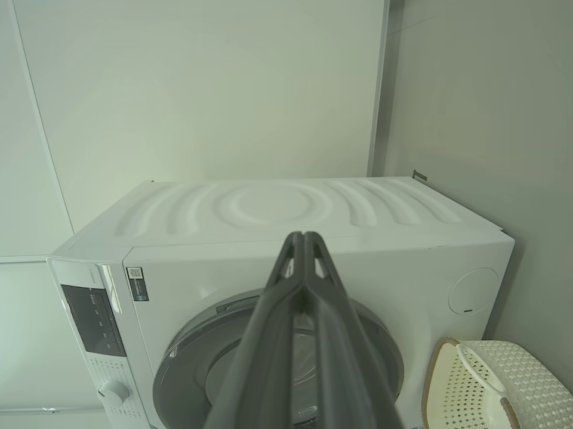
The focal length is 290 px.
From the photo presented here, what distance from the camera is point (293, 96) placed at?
40.99 inches

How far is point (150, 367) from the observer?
534 mm

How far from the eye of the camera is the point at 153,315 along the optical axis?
19.35 inches

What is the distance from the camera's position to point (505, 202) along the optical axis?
596 millimetres

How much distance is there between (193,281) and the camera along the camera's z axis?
492mm

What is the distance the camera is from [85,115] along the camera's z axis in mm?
971

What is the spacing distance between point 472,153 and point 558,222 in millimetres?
275

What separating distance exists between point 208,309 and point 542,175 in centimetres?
65.2

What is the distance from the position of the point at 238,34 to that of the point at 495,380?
1110 mm

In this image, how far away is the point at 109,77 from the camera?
0.947 metres

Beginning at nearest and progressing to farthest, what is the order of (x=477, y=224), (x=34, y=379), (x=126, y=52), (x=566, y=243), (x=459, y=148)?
(x=566, y=243)
(x=477, y=224)
(x=459, y=148)
(x=126, y=52)
(x=34, y=379)

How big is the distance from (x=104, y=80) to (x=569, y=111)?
3.850 ft

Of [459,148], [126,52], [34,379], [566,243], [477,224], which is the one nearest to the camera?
[566,243]

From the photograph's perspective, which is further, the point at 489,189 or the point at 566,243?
the point at 489,189

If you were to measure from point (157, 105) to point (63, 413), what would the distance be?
1.464 meters

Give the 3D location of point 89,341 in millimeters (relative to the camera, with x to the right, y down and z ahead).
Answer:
(-350, 226, 505)

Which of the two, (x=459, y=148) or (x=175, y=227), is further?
(x=459, y=148)

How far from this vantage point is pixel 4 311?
1.119 m

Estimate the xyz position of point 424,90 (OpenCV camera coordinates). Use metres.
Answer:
(0.426, -0.382, 0.914)

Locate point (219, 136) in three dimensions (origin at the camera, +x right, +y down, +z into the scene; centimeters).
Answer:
(-23.2, -27.4, 105.0)

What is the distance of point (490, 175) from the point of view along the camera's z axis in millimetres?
642

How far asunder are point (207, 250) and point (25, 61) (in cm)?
93.0

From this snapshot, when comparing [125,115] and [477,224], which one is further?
[125,115]
